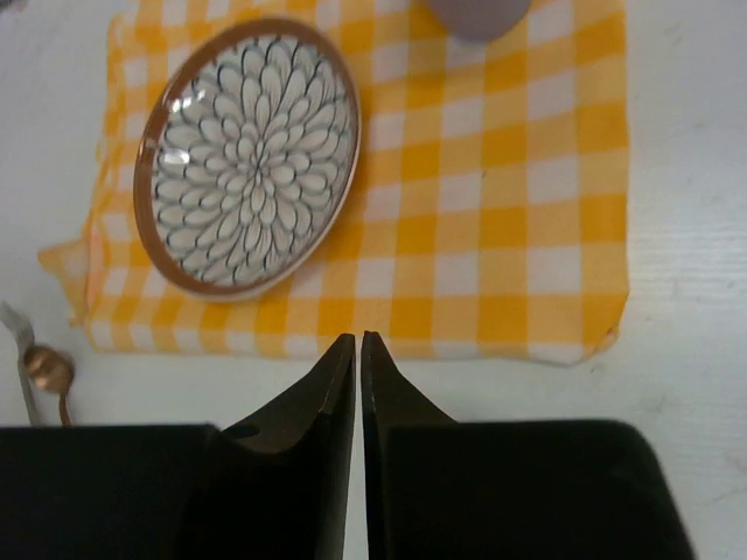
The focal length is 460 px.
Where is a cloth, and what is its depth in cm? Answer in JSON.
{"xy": [475, 242], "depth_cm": 25.9}
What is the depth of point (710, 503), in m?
0.213
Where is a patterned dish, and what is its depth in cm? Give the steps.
Location: (248, 158)
Edge pixels: (182, 288), (312, 28)
Apparent span = √((312 − 182)² + (288 − 28)²) = 291 px
True span ≈ 20.2 cm
Distance = focal length × true span / apparent span = 460 × 20.2 / 291 = 31.9 cm
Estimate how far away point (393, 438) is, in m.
0.033
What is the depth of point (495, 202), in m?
0.258
